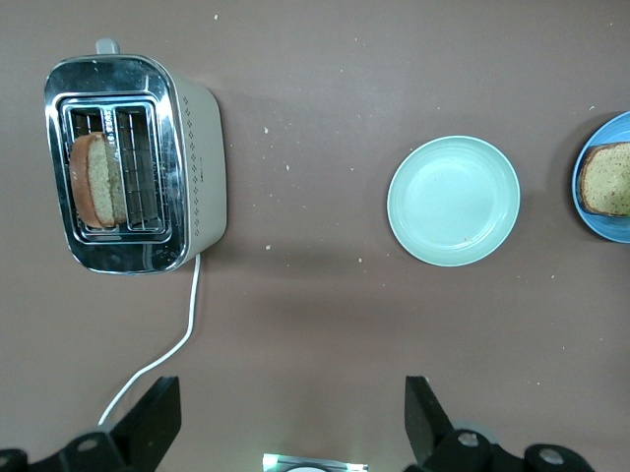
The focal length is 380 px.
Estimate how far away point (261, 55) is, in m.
0.568
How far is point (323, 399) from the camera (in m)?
0.681
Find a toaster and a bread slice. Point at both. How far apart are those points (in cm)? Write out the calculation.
Toaster: at (158, 120), depth ≈ 41.6 cm
Bread slice: at (94, 169), depth ≈ 40.1 cm
Offset across the image ≈ 8.4 cm
Depth offset = 41.6 − 40.1 = 1.5 cm
Straight-line distance = √(offset across the image² + depth offset²) = √(8.4² + 1.5²) = 8.5 cm
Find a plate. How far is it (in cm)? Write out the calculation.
Position in the image: (454, 197)
Opposite edges: (387, 201), (519, 201)
Span in pixels = 519 − 387 = 132 px
Real span ≈ 19.7 cm
Depth = focal length × real span / span in pixels = 380 × 19.7 / 132 = 56.7 cm
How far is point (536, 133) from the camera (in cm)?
57.0
